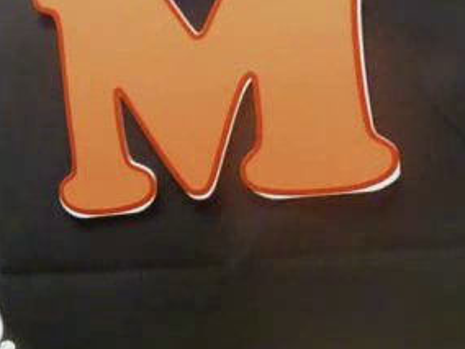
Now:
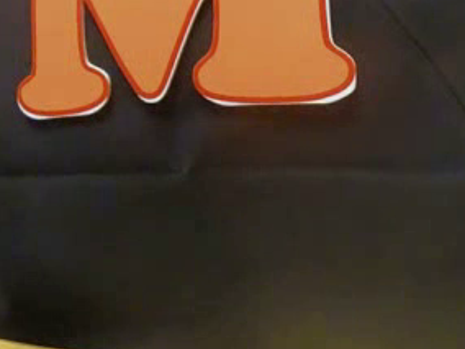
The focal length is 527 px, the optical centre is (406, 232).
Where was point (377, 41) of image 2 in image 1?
[411, 123]
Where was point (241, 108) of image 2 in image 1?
[290, 200]
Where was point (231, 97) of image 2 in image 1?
[280, 190]
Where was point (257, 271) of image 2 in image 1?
[315, 347]
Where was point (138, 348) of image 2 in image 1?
out of view
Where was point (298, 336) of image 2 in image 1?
out of view
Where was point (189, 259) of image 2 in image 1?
[246, 341]
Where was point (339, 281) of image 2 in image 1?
out of view
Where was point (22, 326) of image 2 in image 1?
out of view
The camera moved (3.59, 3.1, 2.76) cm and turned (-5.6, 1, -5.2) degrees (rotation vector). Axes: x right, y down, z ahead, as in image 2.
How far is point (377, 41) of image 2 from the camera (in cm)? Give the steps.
Same point in image 1: (411, 123)
Lens distortion: too large to triangulate
Depth: about 42.7 cm
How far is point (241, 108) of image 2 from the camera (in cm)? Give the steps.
Same point in image 1: (290, 200)
Lens distortion: too large to triangulate
Depth: about 44.5 cm
